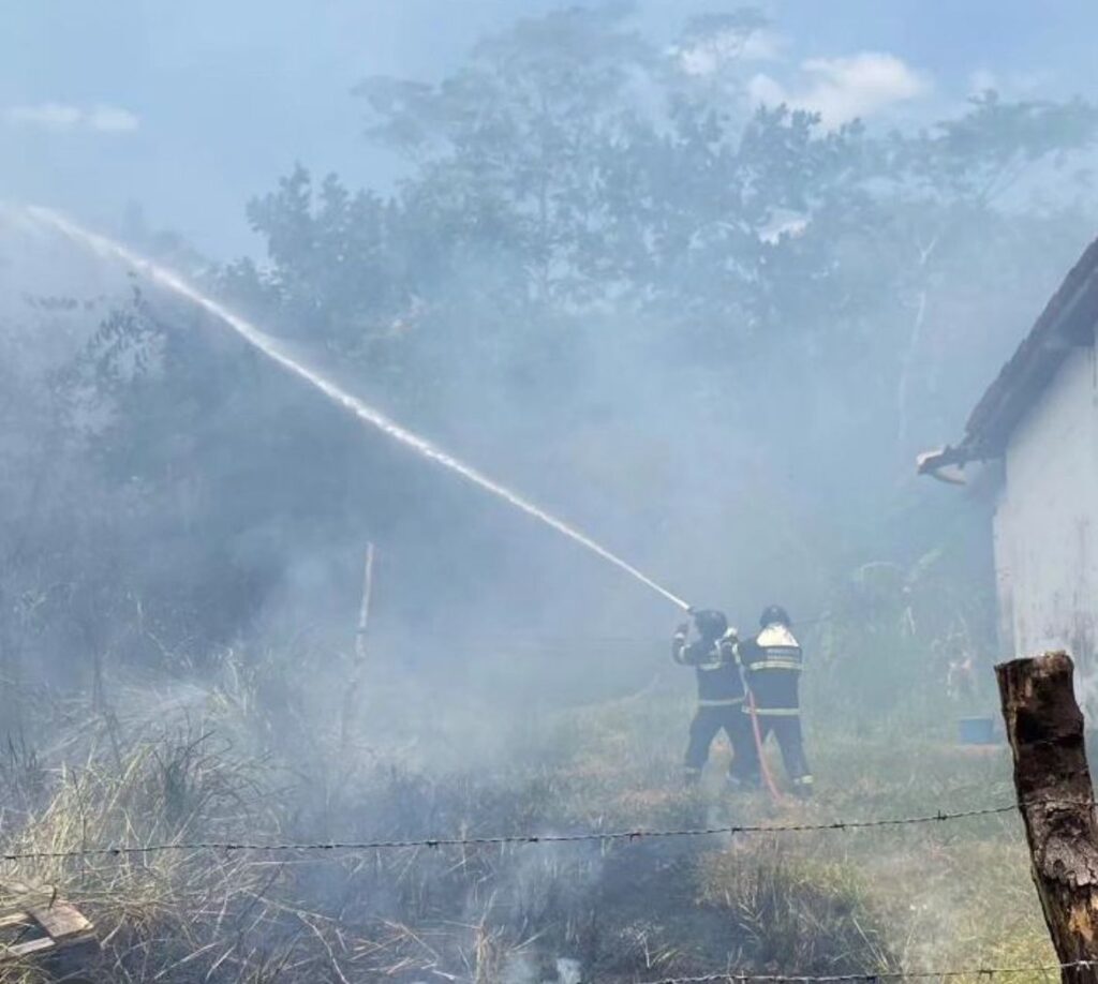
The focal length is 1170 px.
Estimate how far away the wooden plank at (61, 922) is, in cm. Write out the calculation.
Edge pixels: (30, 912), (93, 932)
True size ≈ 27.3 cm
Size in the image = √((93 − 30)² + (932 − 912)²) = 66 px
Depth = focal length × true size ÷ size in the image = 1170 × 27.3 ÷ 66 = 484.0 cm
